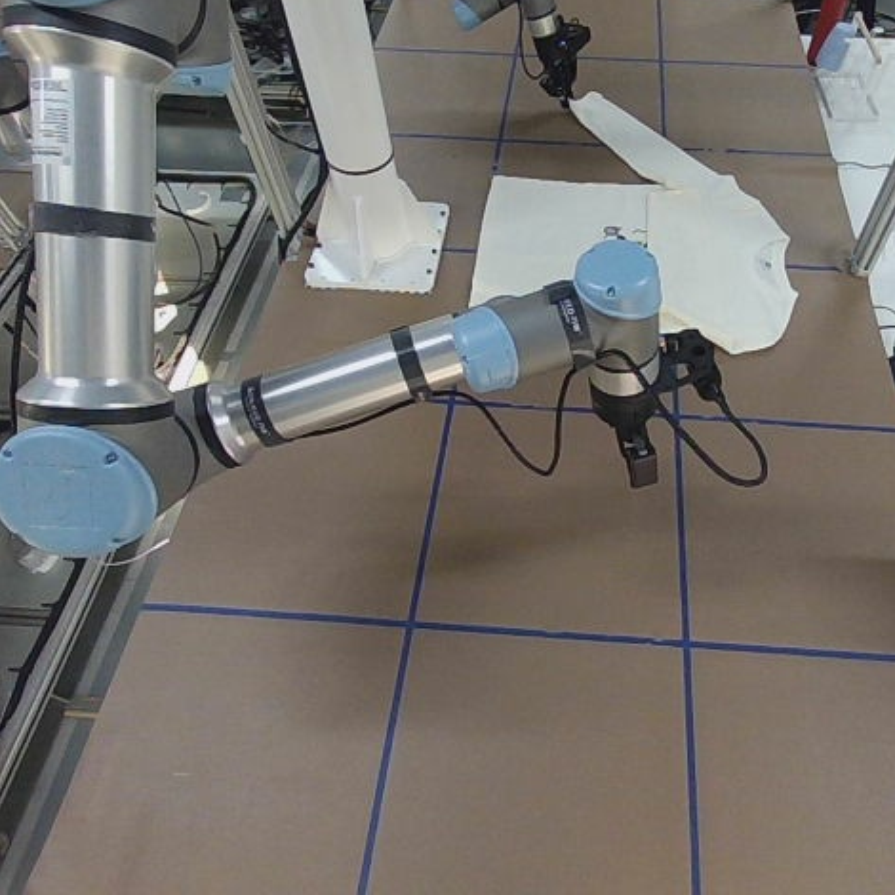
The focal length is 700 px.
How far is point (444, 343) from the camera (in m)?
0.73
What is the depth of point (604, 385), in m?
0.71
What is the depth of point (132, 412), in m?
0.58
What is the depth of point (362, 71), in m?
1.13
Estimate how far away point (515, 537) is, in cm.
109.9
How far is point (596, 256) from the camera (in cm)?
62.0
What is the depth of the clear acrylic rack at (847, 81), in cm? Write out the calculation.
Edges: (847, 40), (847, 122)
True size ~ 21.2 cm
Size in pixels = 122 - 40 = 82 px
Depth = focal length * true size / size in pixels = 700 * 21.2 / 82 = 181.0 cm
